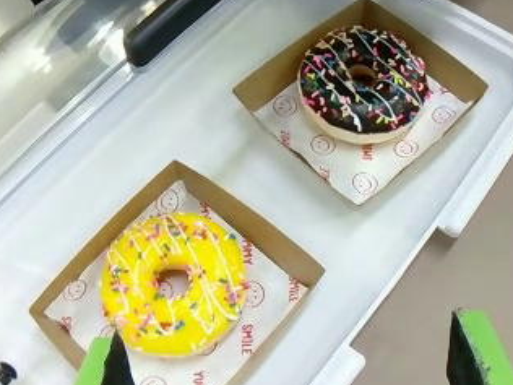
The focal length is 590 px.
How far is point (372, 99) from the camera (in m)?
0.406
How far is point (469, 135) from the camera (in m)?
0.416
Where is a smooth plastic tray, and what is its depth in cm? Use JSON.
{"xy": [176, 111], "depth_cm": 45.6}
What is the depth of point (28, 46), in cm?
25.2
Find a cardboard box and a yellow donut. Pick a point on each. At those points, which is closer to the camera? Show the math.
Cardboard box: at (249, 224), depth ~ 38.0 cm
Yellow donut: at (158, 325), depth ~ 33.6 cm
Comparison: 33.6 < 38.0
Closer: yellow donut
